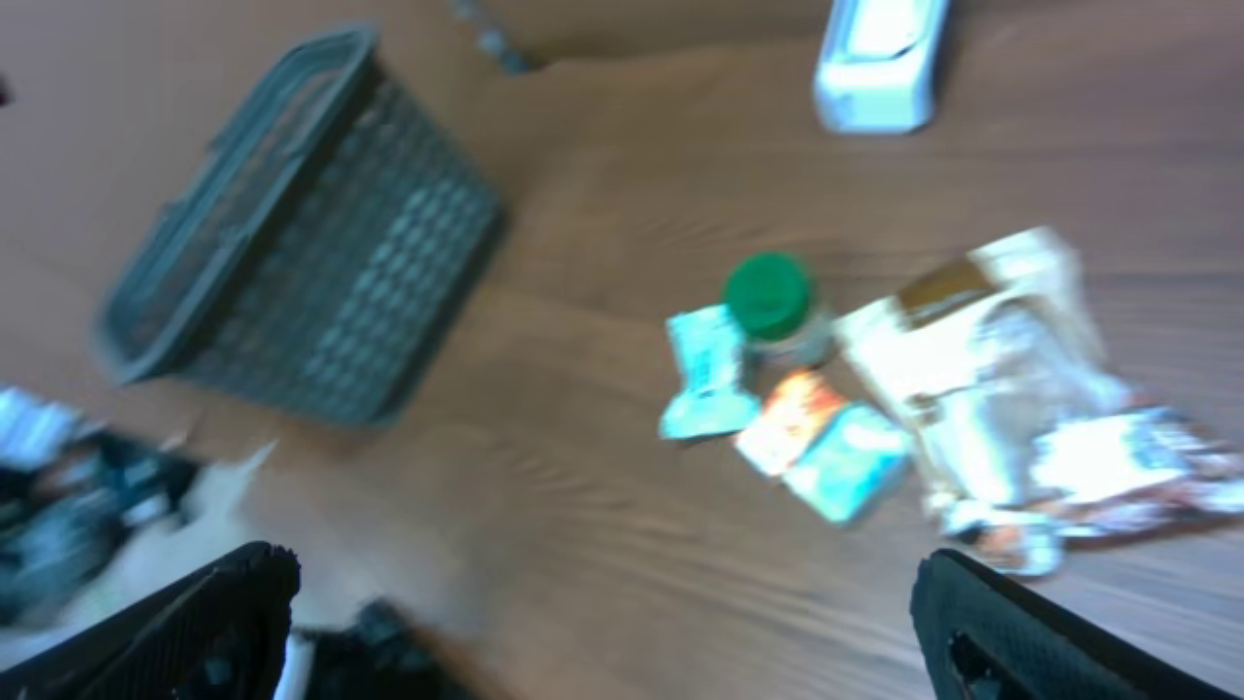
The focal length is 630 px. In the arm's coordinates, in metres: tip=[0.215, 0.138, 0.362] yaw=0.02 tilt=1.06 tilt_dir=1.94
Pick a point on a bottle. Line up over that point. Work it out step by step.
Bottle: pixel (784, 319)
Going straight down, the gripper lands at: (947, 686)
Error right in the image: about -0.043 m
Error up in the image: about 0.227 m
Image right, in the arm's axes = (cos(yaw), sin(yaw)) = (cos(0.02), sin(0.02)) = (1.000, 0.020)
Image up, in the arm's axes = (-sin(yaw), cos(yaw)) = (-0.020, 1.000)
Move = error right * image right + error up * image up = -0.043 * (1.000, 0.020) + 0.227 * (-0.020, 1.000) = (-0.048, 0.226) m
Target = tip + move = (0.215, 0.138) + (-0.048, 0.226) = (0.167, 0.364) m
Distance to move = sqrt((-0.048)^2 + 0.226^2) = 0.231 m
Already lined up (within 0.02 m)? 0.231 >= 0.02, so no
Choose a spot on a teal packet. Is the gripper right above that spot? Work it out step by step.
Teal packet: pixel (852, 463)
Going straight down, the gripper lands at: (947, 686)
Error right in the image: about -0.025 m
Error up in the image: about 0.134 m
Image right, in the arm's axes = (cos(yaw), sin(yaw)) = (cos(0.02), sin(0.02)) = (1.000, 0.020)
Image up, in the arm's axes = (-sin(yaw), cos(yaw)) = (-0.020, 1.000)
Move = error right * image right + error up * image up = -0.025 * (1.000, 0.020) + 0.134 * (-0.020, 1.000) = (-0.028, 0.134) m
Target = tip + move = (0.215, 0.138) + (-0.028, 0.134) = (0.187, 0.272) m
Distance to move = sqrt((-0.028)^2 + 0.134^2) = 0.137 m
Lined up (within 0.02 m)? 0.137 >= 0.02, so no
